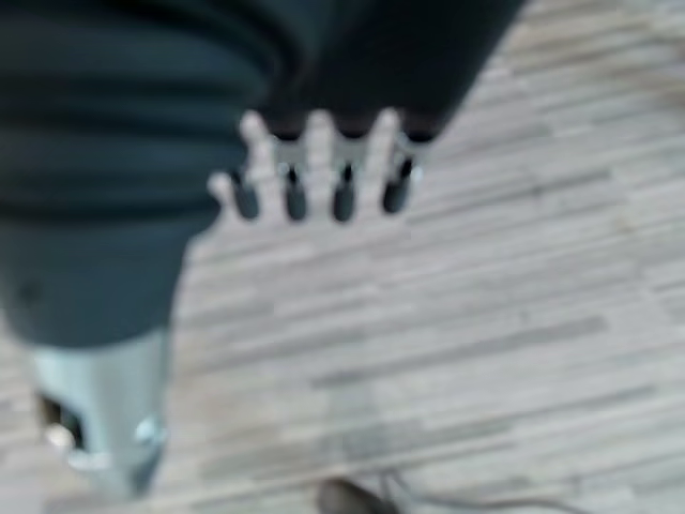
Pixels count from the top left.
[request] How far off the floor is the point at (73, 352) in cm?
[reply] 57.5
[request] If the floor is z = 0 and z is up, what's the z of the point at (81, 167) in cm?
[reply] 62.1
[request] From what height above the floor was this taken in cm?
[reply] 68.1
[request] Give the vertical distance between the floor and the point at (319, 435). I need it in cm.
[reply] 0.0
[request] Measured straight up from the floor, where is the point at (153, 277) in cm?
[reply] 58.3
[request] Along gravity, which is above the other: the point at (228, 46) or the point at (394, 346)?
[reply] point at (228, 46)
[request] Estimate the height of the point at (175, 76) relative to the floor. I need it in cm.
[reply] 64.3
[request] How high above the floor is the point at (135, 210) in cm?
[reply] 60.8
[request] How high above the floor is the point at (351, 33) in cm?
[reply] 63.7
